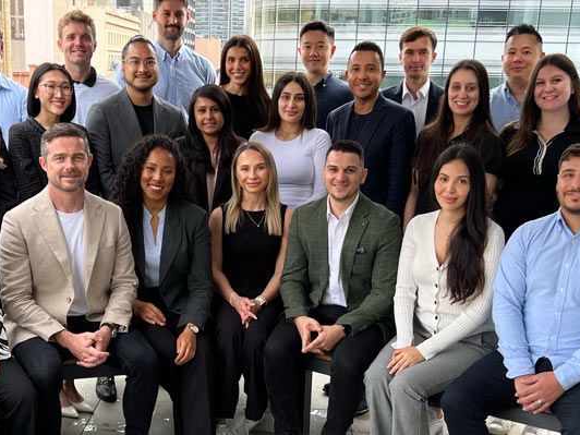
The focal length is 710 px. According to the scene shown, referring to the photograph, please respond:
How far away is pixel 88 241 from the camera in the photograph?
3.08 metres

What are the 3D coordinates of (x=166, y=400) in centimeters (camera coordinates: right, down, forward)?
(-66, 98, 375)

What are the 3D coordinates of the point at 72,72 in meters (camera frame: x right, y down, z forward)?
(-1.35, -0.90, 4.27)

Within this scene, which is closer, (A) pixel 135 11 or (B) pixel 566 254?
(B) pixel 566 254

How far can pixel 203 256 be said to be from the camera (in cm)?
338

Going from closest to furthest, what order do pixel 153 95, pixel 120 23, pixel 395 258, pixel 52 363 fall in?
pixel 52 363 < pixel 395 258 < pixel 153 95 < pixel 120 23

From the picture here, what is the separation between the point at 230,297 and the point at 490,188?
4.57 feet

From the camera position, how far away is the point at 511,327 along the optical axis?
2.91 metres

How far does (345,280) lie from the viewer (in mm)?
3368

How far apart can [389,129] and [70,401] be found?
88.3 inches

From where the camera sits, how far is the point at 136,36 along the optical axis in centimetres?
417

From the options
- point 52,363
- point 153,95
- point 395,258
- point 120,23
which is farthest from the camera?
point 120,23

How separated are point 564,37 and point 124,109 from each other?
448 cm

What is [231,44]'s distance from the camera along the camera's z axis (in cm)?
434

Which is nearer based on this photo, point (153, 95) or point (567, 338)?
point (567, 338)

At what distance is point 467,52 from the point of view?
234 inches

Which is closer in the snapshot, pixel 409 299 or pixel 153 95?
pixel 409 299

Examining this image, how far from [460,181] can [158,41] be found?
2.53m

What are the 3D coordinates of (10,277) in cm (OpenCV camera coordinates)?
(-121, 26, 296)

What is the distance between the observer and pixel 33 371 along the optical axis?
2.79 meters

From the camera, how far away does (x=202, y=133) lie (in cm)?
394

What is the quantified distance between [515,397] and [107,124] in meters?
2.42

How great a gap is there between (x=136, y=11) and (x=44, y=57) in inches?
39.4
